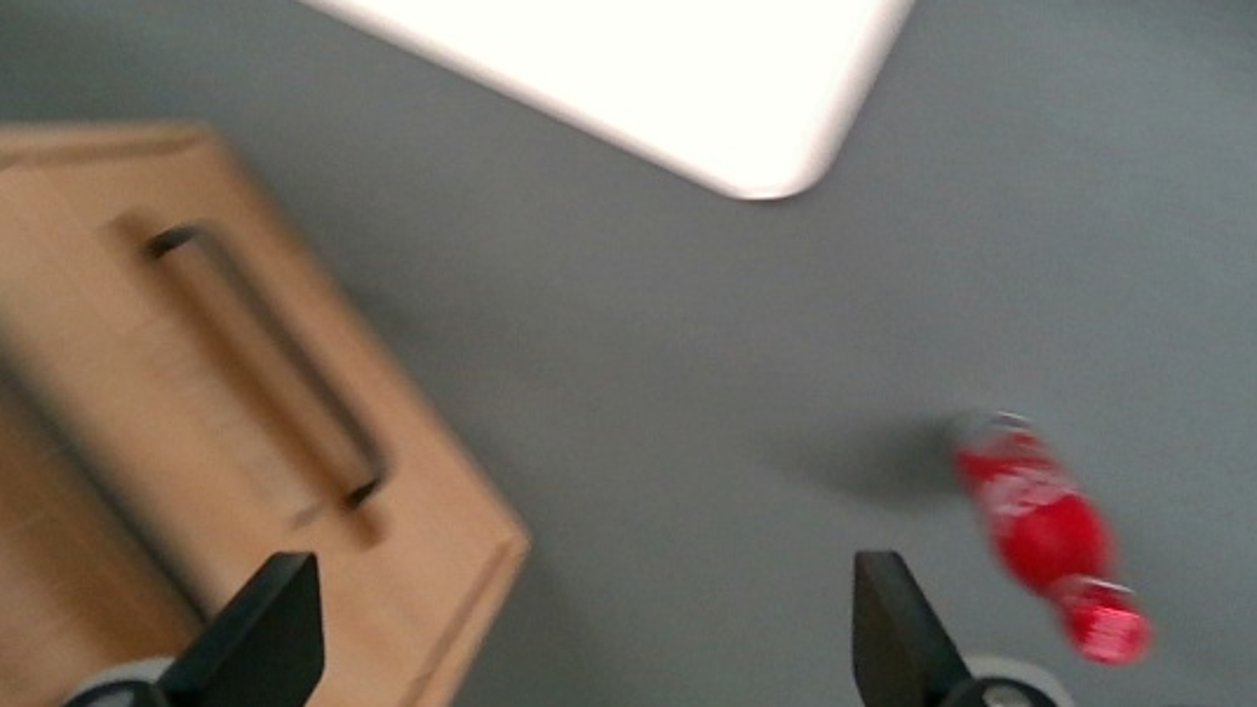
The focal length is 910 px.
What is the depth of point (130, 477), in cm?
35.5
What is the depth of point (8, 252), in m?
0.374
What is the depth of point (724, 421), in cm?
56.3
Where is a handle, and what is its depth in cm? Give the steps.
Pixel: (196, 259)
Endpoints: (171, 228), (373, 491)
Apparent size = √((373 - 171)² + (491 - 228)²) = 332 px
Actual size ≈ 16.9 cm
Distance = focal length × actual size / apparent size = 910 × 16.9 / 332 = 46.3 cm
